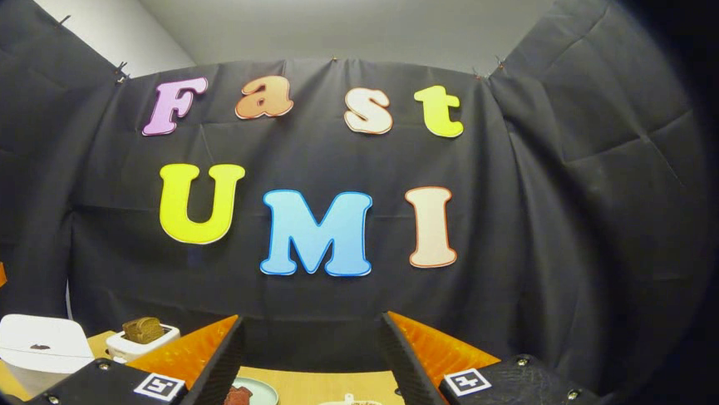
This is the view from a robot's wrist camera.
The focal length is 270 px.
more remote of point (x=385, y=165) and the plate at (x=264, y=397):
point (x=385, y=165)
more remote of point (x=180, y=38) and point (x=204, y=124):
point (x=180, y=38)
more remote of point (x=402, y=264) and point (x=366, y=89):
point (x=366, y=89)
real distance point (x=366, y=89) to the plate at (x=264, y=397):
1.299 metres
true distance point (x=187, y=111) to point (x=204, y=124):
0.129 metres
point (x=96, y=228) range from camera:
0.682 metres
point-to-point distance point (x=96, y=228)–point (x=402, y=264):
1.226 metres
